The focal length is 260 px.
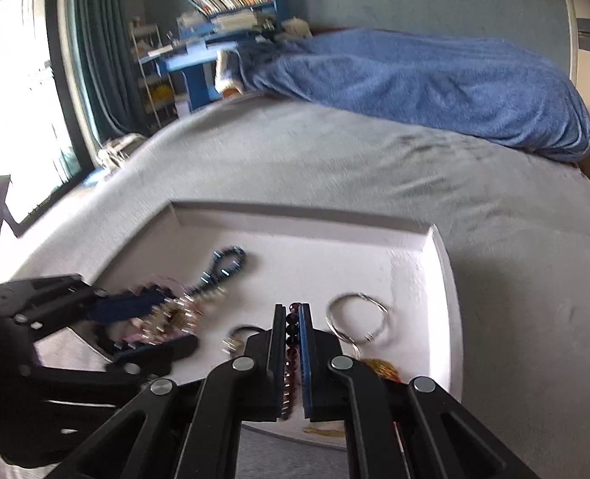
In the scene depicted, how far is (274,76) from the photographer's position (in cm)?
80.9

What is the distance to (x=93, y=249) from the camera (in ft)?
0.934

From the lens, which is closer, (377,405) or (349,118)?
(377,405)

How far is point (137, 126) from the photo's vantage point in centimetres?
163.1

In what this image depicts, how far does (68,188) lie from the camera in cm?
140.5

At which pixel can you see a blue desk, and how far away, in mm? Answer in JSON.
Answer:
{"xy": [207, 56], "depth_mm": 1145}

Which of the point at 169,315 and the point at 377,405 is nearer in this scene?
the point at 377,405

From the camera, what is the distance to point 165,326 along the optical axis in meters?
0.185

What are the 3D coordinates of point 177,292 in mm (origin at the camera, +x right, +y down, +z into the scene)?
(-105, 47, 214)

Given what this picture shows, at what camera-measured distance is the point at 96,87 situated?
117.0cm

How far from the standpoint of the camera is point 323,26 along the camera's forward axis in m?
1.188

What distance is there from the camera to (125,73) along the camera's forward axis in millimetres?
1369

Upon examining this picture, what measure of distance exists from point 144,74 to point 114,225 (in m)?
1.968

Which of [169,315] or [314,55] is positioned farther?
[314,55]

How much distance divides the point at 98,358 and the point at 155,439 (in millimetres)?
198

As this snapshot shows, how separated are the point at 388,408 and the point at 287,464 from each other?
11.2cm

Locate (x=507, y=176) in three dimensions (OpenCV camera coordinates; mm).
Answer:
(429, -132, 389)

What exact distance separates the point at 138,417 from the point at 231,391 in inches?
1.12
